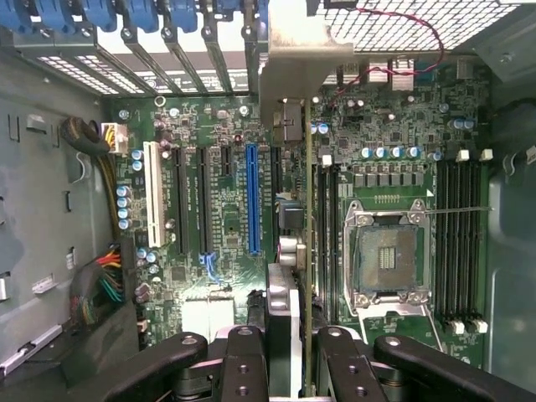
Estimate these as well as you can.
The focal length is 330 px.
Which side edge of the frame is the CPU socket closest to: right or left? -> Right
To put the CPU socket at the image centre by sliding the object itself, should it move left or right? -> Left
